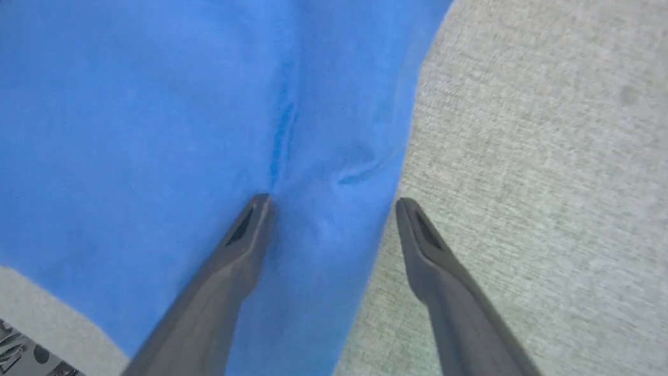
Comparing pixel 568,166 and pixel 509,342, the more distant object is pixel 568,166.
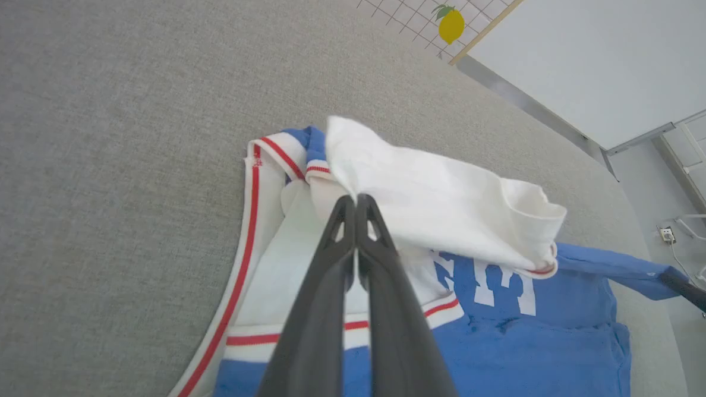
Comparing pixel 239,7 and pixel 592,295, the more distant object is pixel 592,295.
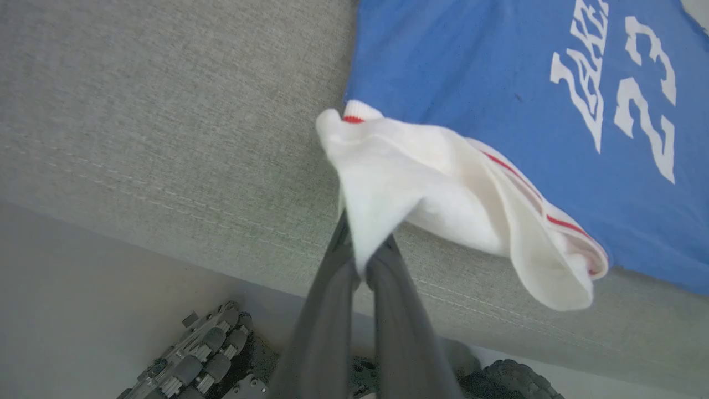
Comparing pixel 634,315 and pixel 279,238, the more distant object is pixel 634,315.
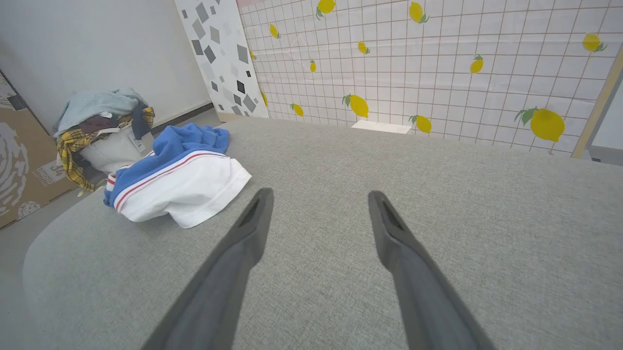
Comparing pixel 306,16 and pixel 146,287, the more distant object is pixel 306,16.
